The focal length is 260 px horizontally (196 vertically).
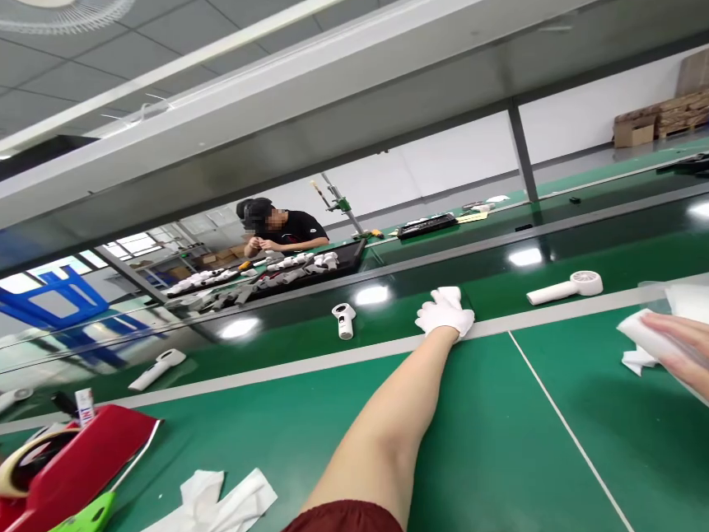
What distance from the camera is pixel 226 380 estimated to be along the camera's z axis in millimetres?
538

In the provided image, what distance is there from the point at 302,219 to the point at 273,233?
0.227 metres

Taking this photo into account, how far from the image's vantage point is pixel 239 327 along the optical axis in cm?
457.6

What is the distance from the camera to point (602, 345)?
10.80 inches

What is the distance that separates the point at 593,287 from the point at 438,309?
0.873 ft

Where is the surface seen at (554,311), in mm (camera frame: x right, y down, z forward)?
(318, 97, 358)

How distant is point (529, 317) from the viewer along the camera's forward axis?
0.371m

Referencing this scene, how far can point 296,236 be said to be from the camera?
1.884 m

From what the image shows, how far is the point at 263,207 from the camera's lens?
168.4cm

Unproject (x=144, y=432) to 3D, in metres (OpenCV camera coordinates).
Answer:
(-0.332, 0.362, 0.513)

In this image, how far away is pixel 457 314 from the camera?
0.411 metres

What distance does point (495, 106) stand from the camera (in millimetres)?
825

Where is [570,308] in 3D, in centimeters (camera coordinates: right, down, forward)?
(34.0, 9.1, 34.8)

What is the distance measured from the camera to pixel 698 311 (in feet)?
0.805
